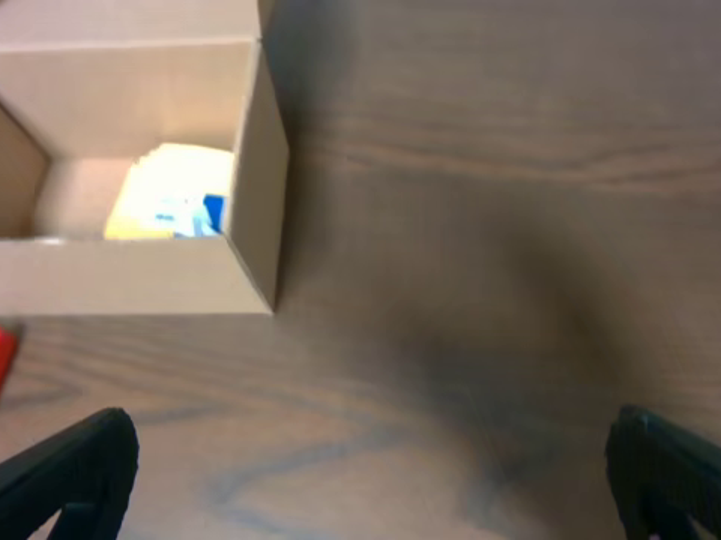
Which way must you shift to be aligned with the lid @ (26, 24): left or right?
left
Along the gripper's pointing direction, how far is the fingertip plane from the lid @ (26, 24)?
26.1 cm
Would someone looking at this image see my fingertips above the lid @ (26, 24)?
no
